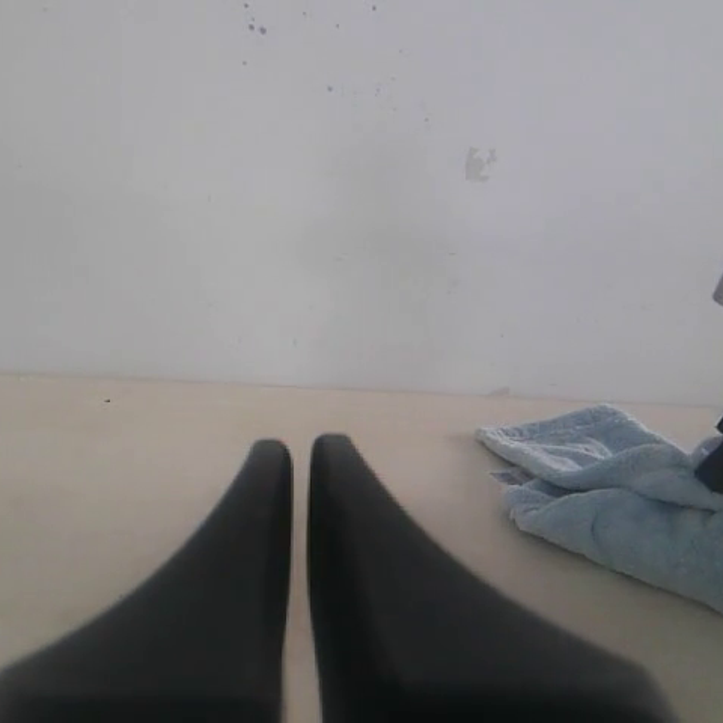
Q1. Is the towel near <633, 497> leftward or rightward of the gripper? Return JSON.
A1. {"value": "right"}

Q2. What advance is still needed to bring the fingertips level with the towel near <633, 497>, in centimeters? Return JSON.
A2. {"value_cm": 30.0}

